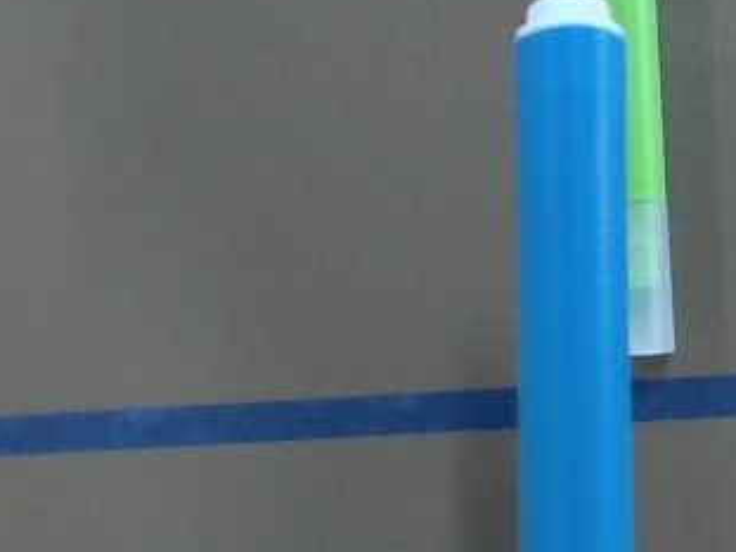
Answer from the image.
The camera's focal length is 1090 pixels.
Let me know the depth of pixel column 644, row 413. Roughly is fine. Say it as you would aloud.

Twenty-five centimetres.

How far off is pixel column 226, row 287 from whoever took this picture? Roughly is fine. Say it as you would aloud.

Twenty-eight centimetres.

Is pixel column 268, row 392 further back in the scene than pixel column 597, row 119? True or false?

True.

If I'm looking through this camera, how far away is pixel column 176, row 103? Roughly is fine. Say it as you would aloud.

Twenty-eight centimetres.

I'd like to know which is nearer the camera: pixel column 91, row 76 or pixel column 552, row 278.

Pixel column 552, row 278.

